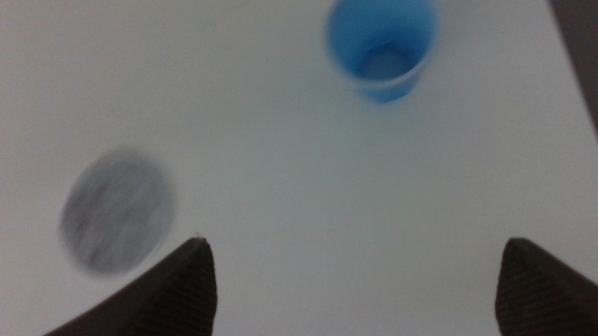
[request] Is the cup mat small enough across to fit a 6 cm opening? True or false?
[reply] false
